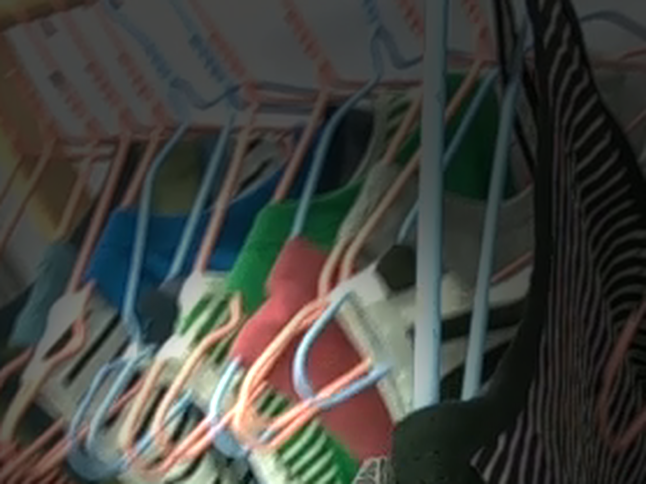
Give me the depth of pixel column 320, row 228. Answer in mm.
481 mm

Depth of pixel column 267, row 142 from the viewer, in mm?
628 mm

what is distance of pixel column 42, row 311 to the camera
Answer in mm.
517 mm

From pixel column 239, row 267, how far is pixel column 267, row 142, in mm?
176 mm

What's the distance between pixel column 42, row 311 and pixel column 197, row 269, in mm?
95 mm

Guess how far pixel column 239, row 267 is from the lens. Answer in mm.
471 mm

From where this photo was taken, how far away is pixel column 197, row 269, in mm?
490 mm

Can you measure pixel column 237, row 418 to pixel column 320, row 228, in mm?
107 mm

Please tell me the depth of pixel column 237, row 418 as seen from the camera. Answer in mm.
469 mm

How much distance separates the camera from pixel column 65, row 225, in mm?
624 mm

